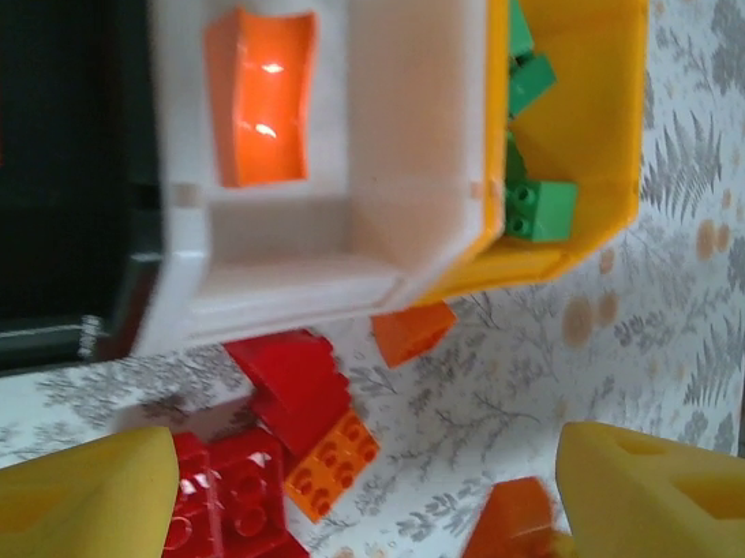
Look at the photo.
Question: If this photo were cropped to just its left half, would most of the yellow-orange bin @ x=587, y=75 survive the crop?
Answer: No.

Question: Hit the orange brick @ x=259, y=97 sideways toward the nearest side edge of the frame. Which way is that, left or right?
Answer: Left.

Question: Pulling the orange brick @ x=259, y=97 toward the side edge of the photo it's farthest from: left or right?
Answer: Right.

